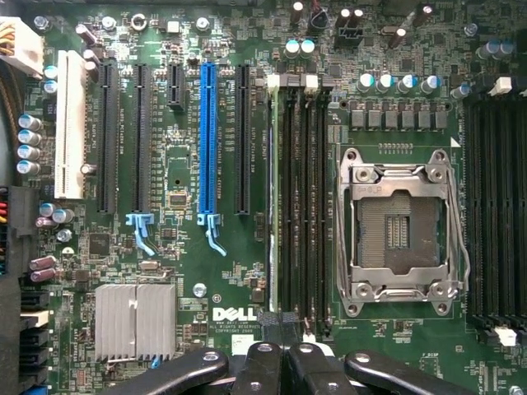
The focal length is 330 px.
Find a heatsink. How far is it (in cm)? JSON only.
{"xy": [134, 314], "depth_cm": 18.8}
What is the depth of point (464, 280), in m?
0.197
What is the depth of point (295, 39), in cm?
20.4
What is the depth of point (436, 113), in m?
0.200
